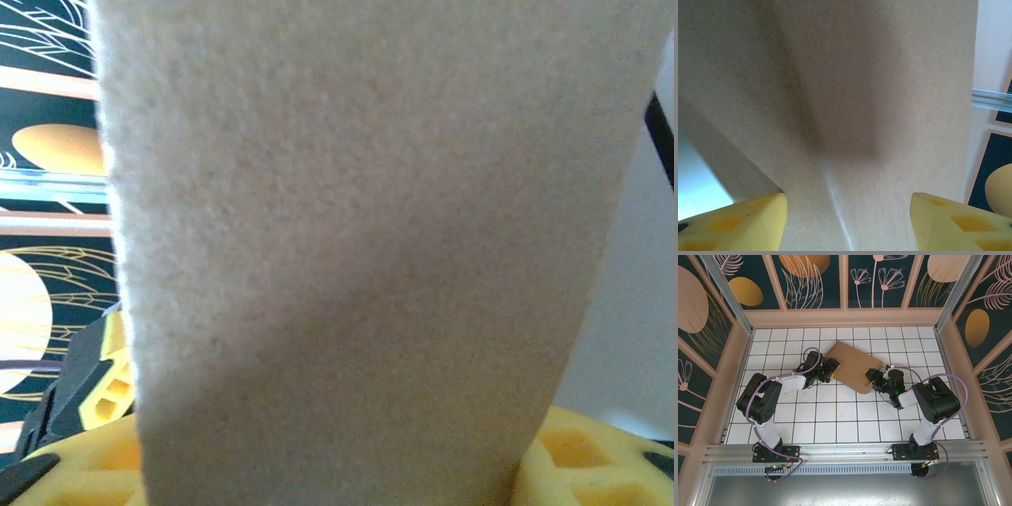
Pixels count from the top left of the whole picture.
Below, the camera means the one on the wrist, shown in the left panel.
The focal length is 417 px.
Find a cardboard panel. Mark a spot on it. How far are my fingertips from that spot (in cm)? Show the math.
Where the fingertips would meet: at (346, 411), depth ≈ 9.3 cm
Cardboard panel: at (369, 265), depth ≈ 4.8 cm
Forward = object depth − fingertip depth = 4.8 − 9.3 = -4.5 cm
Right of the fingertips ≈ 0.2 cm
Down from the fingertips ≈ -3.4 cm
Straight-line distance = √(forward² + right² + down²) = √((-4.5)² + 0.2² + (-3.4)²) = 5.6 cm
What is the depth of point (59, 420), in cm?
18.4
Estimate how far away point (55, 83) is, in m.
0.544
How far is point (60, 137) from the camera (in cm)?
64.8
